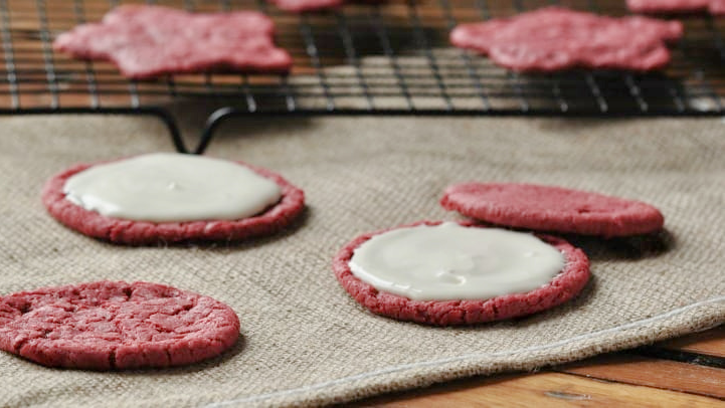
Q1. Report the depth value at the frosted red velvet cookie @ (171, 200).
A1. It's roughly 18.1 inches from the lens.

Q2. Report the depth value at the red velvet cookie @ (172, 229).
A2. It's roughly 17.7 inches from the lens.

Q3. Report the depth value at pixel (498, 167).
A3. It's roughly 20.4 inches from the lens.

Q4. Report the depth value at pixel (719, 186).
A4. It's roughly 19.8 inches from the lens.

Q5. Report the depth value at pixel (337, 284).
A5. It's roughly 17.1 inches from the lens.

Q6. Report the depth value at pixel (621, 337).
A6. It's roughly 16.0 inches from the lens.

